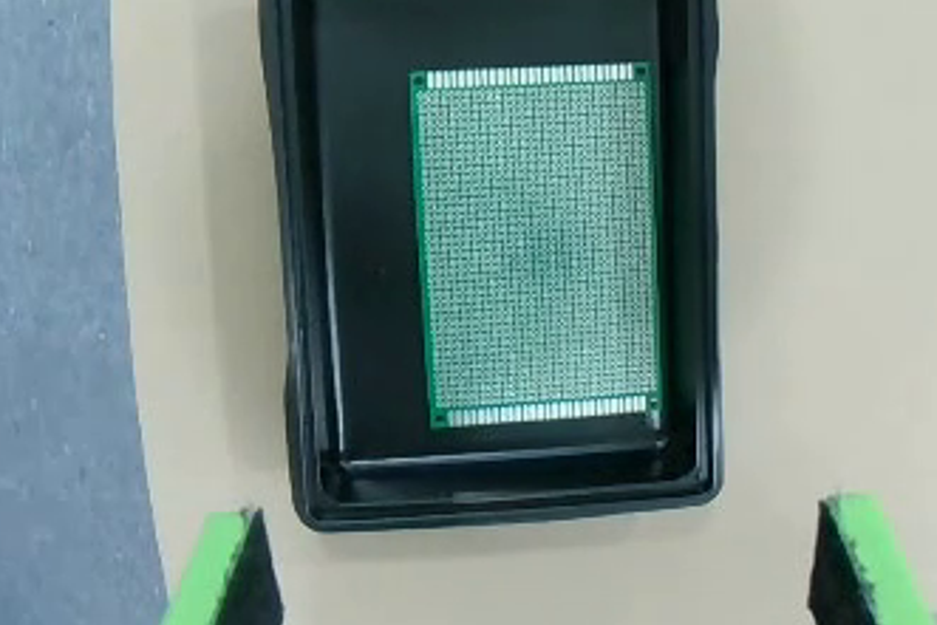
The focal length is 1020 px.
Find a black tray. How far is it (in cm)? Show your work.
Position in the image: (369, 4)
Edge pixels: (281, 228), (714, 207)
Size in the image = √((714 − 281)² + (228 − 207)²) = 434 px
Actual size ≈ 13.4 cm
Depth = focal length × actual size / size in the image = 1020 × 13.4 / 434 = 31.5 cm
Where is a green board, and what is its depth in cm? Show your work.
Position in the image: (533, 159)
Edge pixels: (531, 70), (547, 420)
Size in the image = √((547 − 531)² + (420 − 70)²) = 350 px
Actual size ≈ 11.8 cm
Depth = focal length × actual size / size in the image = 1020 × 11.8 / 350 = 34.4 cm
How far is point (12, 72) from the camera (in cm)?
111.7
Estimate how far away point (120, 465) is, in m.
1.18
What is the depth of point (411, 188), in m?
0.33
